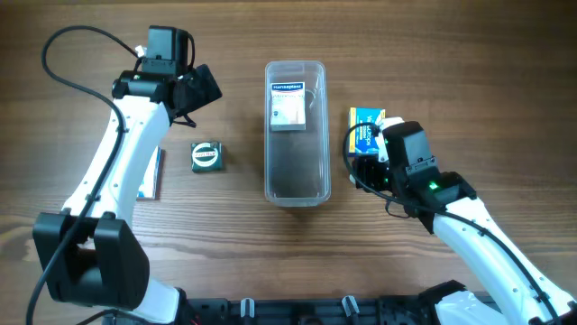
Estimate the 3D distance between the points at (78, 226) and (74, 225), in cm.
0.5
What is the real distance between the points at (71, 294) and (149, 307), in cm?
14.7
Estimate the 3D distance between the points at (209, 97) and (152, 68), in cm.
14.5
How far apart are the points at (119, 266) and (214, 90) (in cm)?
40.7
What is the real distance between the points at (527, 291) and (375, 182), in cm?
33.2
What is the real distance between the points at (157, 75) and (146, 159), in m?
0.12
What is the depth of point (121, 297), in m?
0.45
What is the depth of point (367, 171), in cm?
73.5
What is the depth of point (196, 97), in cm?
73.2
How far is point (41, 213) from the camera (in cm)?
42.3
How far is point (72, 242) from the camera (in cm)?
47.1
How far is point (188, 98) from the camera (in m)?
0.68
